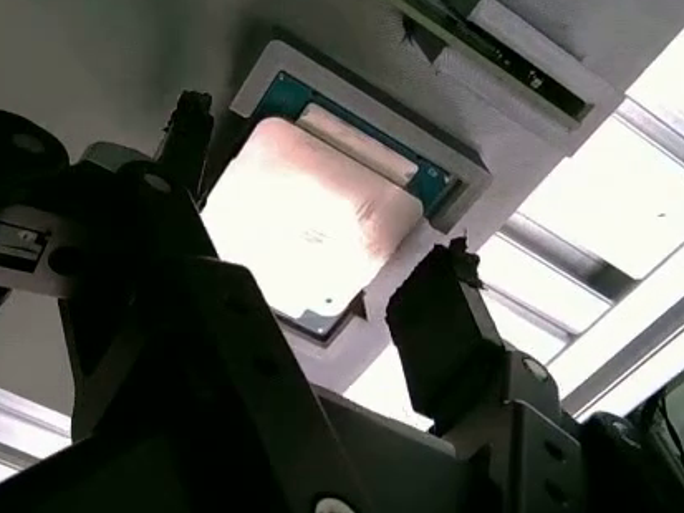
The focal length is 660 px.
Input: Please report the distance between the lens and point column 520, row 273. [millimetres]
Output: Around 188 millimetres.
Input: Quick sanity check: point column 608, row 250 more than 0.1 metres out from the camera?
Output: Yes.
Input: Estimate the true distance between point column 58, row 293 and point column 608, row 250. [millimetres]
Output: Around 145 millimetres.
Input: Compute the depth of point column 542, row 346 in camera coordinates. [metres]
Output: Around 0.203 metres.
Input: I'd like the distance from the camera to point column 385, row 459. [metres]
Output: Around 0.084 metres.
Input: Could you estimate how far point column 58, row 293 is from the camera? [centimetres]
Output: Around 9.8 centimetres.
